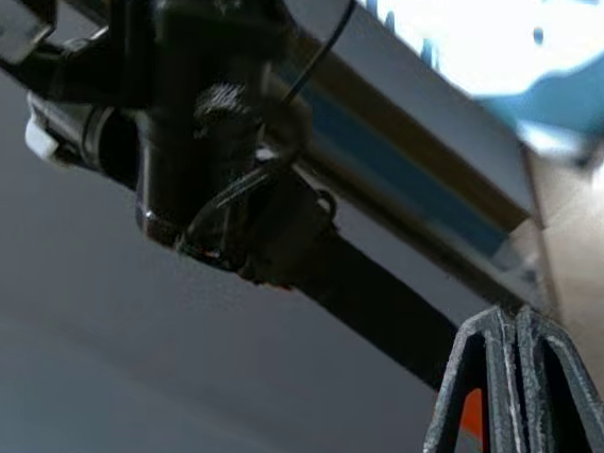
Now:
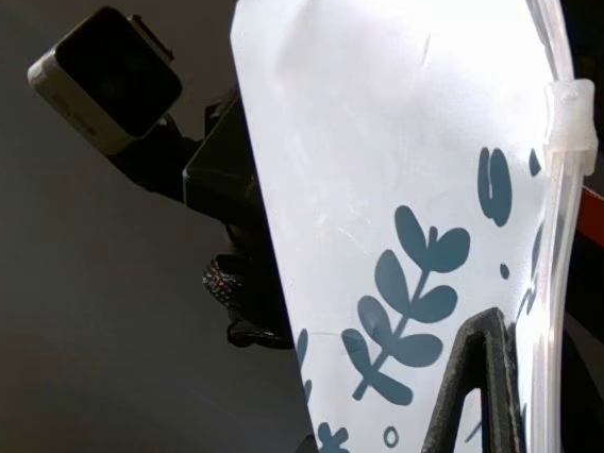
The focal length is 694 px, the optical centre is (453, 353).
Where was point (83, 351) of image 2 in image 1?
out of view
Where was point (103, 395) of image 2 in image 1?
out of view
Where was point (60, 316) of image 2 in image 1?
out of view
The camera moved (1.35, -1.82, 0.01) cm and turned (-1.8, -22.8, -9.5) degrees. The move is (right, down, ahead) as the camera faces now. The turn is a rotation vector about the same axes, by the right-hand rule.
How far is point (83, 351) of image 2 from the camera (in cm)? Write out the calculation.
Same point in image 1: out of view, so can't triangulate
Depth ≈ 137.4 cm
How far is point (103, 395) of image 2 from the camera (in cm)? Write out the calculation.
Same point in image 1: out of view, so can't triangulate
Depth ≈ 146.6 cm
